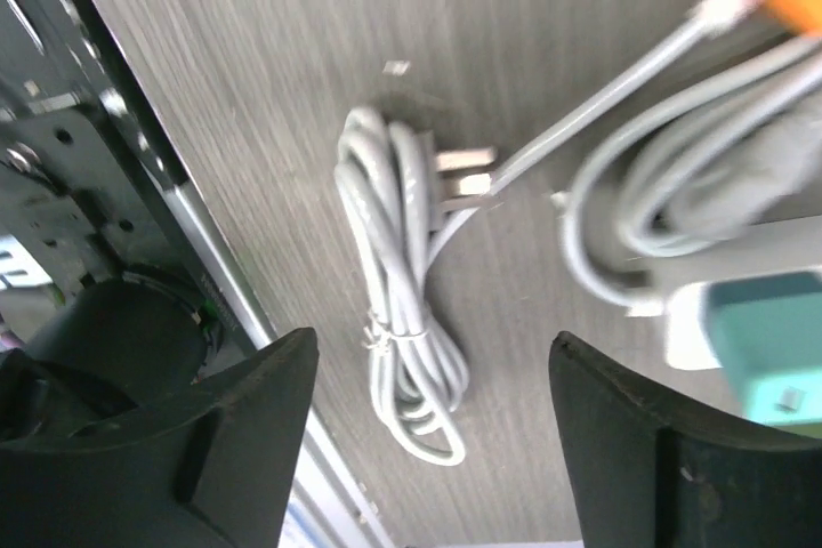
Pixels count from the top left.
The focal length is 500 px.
> To line the teal outlet at pixel (x=804, y=348) up horizontally with the grey plug at pixel (x=429, y=183) in the image, which way should it not slide, left or right?
Right.
> Picture this frame reflected across its horizontal center line. On which side of the grey plug at pixel (x=429, y=183), right or left, does the teal outlet at pixel (x=804, y=348) land?
Right.
